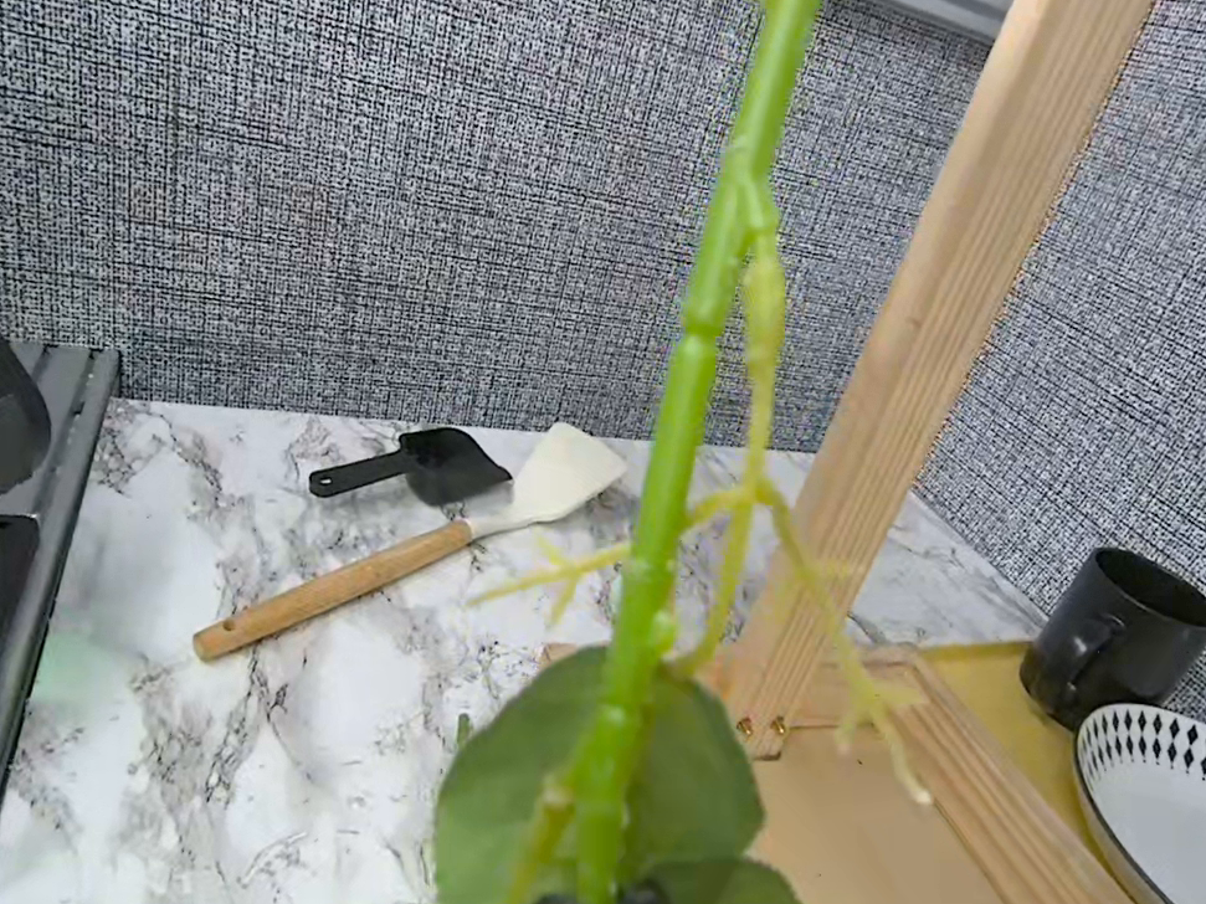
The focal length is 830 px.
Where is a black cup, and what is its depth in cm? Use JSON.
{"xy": [1133, 622], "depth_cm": 51.7}
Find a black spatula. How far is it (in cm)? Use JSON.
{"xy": [446, 467], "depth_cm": 59.9}
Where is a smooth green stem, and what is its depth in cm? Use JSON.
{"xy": [611, 746], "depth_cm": 9.7}
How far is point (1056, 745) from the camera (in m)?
0.54
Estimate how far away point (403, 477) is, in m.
0.61
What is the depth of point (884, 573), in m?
0.69
